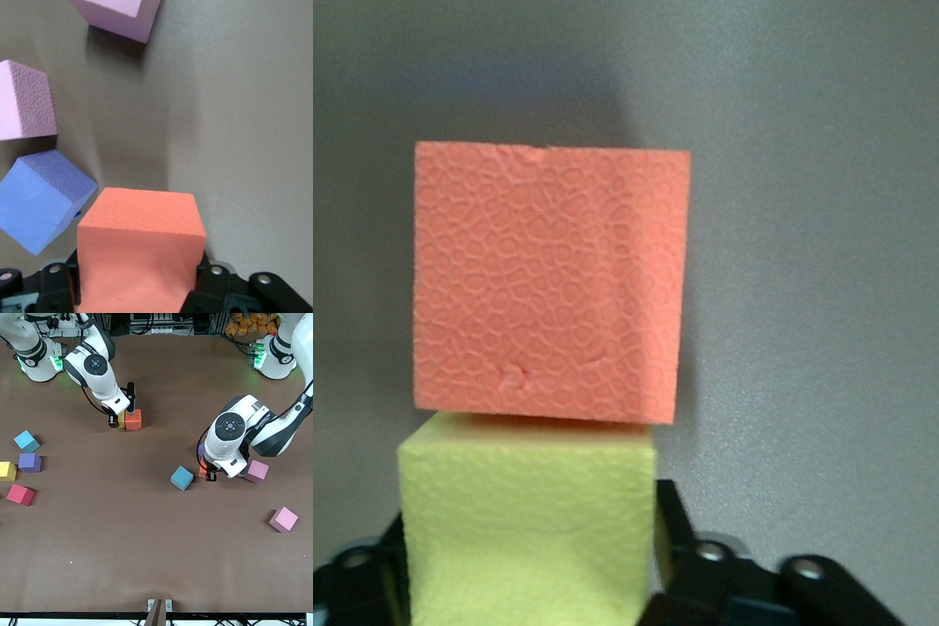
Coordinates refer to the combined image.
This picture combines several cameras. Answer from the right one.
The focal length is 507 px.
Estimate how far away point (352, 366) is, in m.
0.176
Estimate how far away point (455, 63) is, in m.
0.163
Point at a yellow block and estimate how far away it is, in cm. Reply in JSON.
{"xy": [526, 530], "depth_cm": 11.3}
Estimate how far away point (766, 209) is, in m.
0.163
